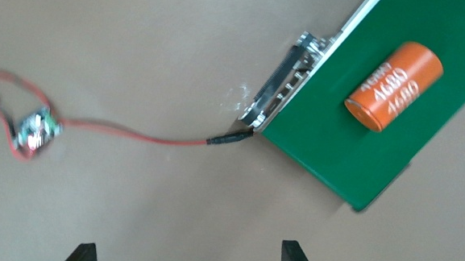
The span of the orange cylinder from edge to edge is 4.6 cm.
